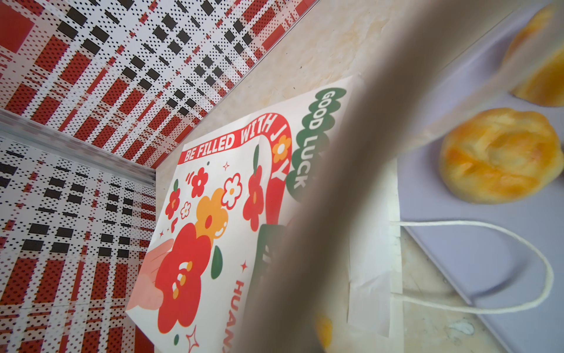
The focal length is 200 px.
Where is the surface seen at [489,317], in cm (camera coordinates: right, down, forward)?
(16.4, 10.7, 15.9)

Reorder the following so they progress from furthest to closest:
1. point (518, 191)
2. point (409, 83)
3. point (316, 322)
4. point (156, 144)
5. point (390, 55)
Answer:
point (156, 144)
point (390, 55)
point (409, 83)
point (316, 322)
point (518, 191)

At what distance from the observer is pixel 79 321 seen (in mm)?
331

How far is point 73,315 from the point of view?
33.0 centimetres

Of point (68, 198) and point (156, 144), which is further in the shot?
point (156, 144)

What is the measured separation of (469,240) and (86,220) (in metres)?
0.650

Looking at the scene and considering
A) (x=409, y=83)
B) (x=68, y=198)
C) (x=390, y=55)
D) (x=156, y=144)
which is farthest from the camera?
(x=156, y=144)

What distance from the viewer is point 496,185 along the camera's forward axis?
0.520 ft

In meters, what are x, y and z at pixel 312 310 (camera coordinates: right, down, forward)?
(0.031, 0.150, 0.234)

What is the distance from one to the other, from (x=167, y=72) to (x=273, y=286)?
50.5 cm

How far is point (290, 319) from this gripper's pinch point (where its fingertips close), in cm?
2.7

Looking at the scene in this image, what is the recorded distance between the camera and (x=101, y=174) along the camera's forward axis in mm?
513

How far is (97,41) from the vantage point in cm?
39.1

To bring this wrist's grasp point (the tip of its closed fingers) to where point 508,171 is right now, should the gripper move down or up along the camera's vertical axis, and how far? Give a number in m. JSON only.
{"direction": "up", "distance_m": 0.053}

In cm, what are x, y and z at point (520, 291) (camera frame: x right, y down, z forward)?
(18.4, 8.6, 15.5)

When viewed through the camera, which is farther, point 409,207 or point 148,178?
point 148,178

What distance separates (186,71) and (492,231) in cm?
60.9

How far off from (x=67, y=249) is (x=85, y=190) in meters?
0.142

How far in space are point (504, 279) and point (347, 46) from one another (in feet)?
1.181

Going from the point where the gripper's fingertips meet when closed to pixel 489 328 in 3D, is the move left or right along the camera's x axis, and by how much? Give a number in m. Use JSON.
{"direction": "right", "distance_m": 0.163}

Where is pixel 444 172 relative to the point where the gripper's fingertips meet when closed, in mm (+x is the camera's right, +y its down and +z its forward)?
(148, -53, 90)

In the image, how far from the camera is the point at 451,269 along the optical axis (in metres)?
0.180

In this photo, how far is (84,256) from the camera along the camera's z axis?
38.8 centimetres

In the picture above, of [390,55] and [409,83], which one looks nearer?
[409,83]

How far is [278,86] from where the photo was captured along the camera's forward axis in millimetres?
417

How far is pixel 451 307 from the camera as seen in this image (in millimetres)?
172

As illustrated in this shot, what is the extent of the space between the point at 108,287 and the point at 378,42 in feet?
2.128
